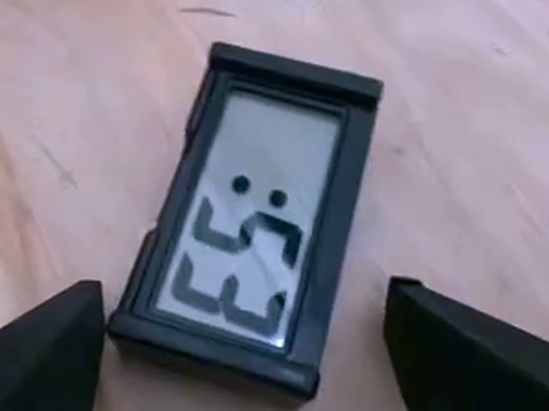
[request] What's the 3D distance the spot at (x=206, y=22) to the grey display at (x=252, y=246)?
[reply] 58 mm
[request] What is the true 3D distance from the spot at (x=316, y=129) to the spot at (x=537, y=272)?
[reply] 50 mm
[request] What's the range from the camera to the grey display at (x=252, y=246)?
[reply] 102 mm
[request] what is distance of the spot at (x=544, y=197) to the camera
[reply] 126 mm
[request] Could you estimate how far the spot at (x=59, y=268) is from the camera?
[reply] 106 mm
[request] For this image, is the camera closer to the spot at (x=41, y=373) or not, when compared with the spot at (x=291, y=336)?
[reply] Yes
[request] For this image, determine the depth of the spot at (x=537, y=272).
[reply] 119 mm
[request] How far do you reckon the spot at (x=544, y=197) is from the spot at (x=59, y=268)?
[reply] 96 mm
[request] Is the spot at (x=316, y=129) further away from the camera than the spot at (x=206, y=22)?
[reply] No
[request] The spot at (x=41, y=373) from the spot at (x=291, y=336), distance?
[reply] 41 mm
